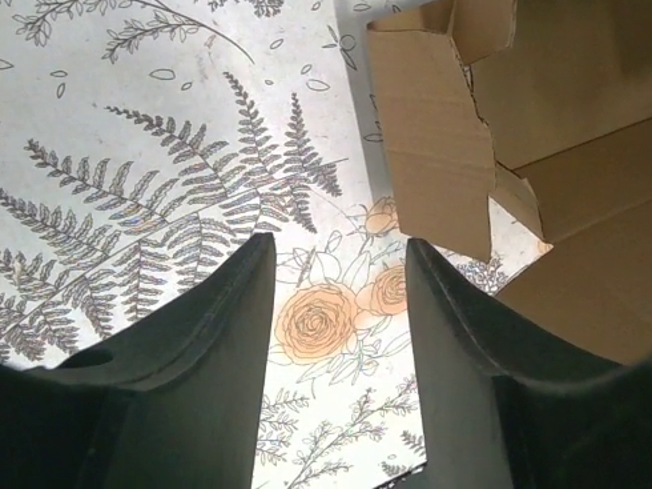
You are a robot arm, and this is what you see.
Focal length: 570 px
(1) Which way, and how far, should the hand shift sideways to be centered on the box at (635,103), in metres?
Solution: right 0.152
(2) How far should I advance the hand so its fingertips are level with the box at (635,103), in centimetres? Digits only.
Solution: 14.1
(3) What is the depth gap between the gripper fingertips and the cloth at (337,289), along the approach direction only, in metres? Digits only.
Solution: 0.047
